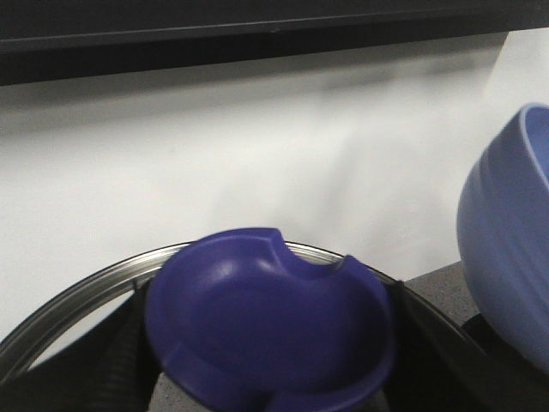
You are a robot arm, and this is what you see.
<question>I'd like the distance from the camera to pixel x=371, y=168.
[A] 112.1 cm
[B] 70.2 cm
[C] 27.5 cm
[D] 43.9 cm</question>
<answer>[D] 43.9 cm</answer>
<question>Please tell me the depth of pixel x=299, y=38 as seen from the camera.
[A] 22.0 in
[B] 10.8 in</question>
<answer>[B] 10.8 in</answer>
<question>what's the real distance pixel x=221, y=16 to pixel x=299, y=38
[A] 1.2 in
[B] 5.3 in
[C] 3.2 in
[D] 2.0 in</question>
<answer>[D] 2.0 in</answer>
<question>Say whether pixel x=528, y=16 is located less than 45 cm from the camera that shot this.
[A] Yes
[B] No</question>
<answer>[A] Yes</answer>
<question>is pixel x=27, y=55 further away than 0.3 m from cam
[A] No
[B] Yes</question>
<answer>[A] No</answer>
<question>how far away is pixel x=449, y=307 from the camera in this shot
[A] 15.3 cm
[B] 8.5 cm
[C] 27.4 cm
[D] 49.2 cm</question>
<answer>[D] 49.2 cm</answer>
